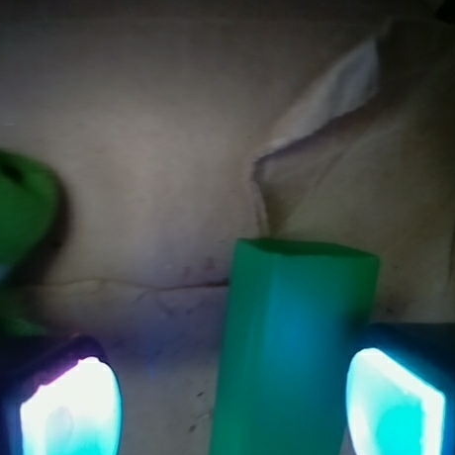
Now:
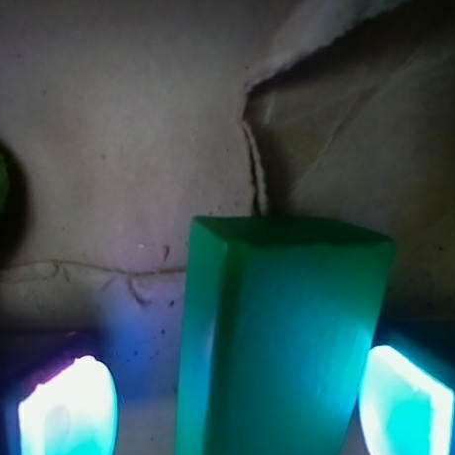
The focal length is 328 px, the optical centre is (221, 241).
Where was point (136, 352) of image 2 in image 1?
[160, 352]
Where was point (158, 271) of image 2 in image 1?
[180, 286]
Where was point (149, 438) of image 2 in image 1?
[169, 426]
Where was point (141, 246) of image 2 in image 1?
[168, 268]
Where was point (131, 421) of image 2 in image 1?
[154, 411]
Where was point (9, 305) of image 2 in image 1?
[60, 314]
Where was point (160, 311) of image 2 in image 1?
[180, 318]
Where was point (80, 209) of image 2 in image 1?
[123, 238]
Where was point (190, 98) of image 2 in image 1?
[207, 157]
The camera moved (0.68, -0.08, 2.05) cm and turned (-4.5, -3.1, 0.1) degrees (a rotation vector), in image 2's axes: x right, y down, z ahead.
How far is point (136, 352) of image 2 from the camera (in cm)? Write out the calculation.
In image 1: (160, 352)
Lens distortion: small
Corrected for the turn = (160, 352) rotated by (4.5, 3.1, -0.1) degrees = (180, 323)
Shift in x = 180 - 136 = 44 px
Pixels from centre = 180 - 221 = -41 px
Depth = (focal length × move right - pixels from centre × move ahead) / shift = (328 × 0.68 - (-41) × 2.05) / 44 = (223.04 - (-84.05)) / 44 = 307.09 / 44 = 7.0 cm
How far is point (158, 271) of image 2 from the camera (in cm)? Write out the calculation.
In image 1: (180, 286)
Lens distortion: small
Corrected for the turn = (180, 286) rotated by (4.5, 3.1, -0.1) degrees = (198, 260)
Shift in x = 198 - 158 = 40 px
Pixels from centre = 198 - 221 = -23 px
Depth = (focal length × move right - pixels from centre × move ahead) / shift = (328 × 0.68 - (-23) × 2.05) / 40 = (223.04 - (-47.15)) / 40 = 270.19 / 40 = 6.8 cm
